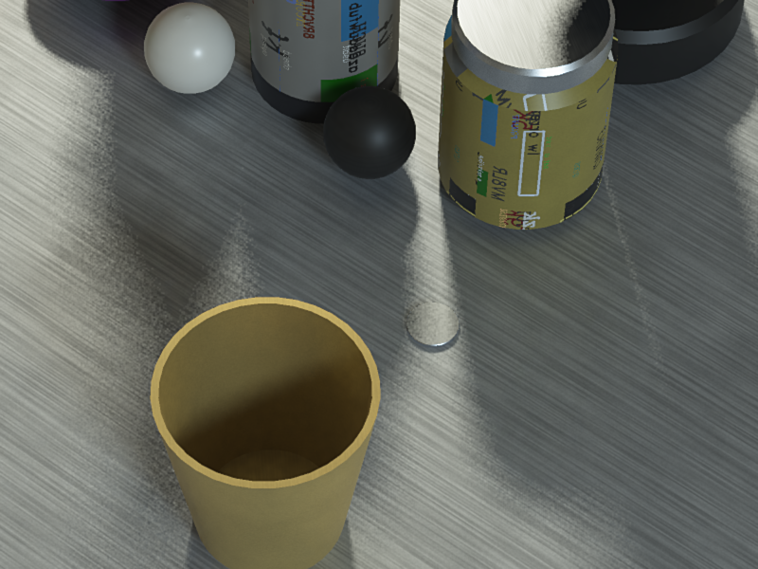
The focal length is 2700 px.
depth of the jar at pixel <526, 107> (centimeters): 107.7
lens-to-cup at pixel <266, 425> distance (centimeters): 106.6
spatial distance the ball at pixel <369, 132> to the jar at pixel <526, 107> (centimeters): 8.4
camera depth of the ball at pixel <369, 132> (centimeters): 113.2
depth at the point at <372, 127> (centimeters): 113.2
